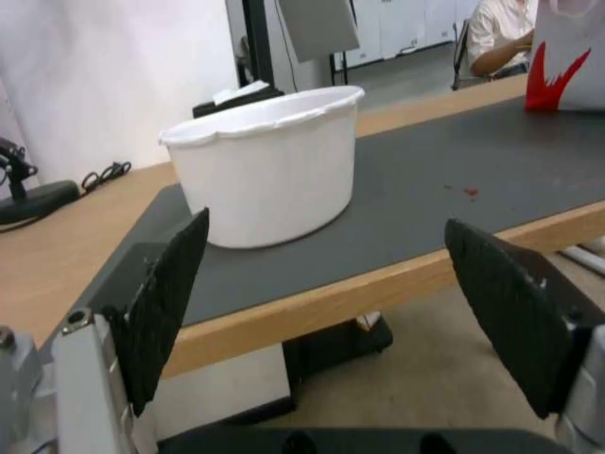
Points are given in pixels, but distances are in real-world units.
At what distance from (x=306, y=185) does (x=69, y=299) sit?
25.2 centimetres

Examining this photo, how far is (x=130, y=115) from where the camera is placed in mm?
778

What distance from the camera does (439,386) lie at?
3.635ft

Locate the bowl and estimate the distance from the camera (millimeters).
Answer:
(268, 170), 275 millimeters

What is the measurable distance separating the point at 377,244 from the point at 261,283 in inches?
4.30

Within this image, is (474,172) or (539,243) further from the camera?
(474,172)

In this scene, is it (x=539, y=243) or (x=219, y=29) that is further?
(x=219, y=29)

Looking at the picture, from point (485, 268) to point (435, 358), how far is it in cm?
126.5

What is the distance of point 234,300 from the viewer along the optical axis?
10.14 inches

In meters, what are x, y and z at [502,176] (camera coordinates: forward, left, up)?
(0.354, -0.234, 0.047)

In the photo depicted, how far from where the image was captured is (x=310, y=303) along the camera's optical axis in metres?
0.247

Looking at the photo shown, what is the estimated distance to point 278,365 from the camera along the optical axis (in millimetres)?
1097

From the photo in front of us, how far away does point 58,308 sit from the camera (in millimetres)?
295

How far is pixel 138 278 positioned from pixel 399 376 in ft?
4.038

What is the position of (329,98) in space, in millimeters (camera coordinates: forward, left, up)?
(406, -38, 130)

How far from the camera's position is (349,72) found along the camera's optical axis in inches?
117.06

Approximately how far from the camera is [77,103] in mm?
749

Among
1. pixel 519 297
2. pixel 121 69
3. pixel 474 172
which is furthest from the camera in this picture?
pixel 121 69
